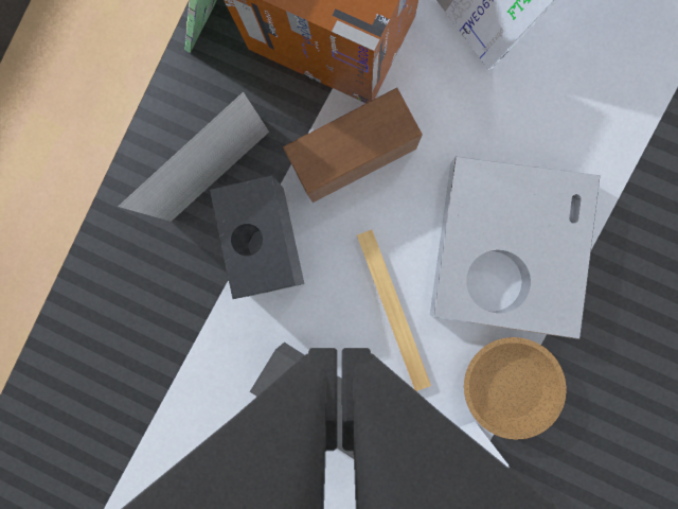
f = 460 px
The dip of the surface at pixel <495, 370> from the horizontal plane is 0°.
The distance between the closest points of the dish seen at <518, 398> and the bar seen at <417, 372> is 2.1 centimeters.
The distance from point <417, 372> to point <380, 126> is 16.5 centimeters.
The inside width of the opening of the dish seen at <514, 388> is 5.9 centimeters.
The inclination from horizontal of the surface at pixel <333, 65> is 90°.
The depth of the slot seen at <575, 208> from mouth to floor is 0.8 centimeters.
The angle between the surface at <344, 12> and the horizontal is 0°.
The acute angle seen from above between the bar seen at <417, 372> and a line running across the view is 70°.
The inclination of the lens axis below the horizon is 86°.
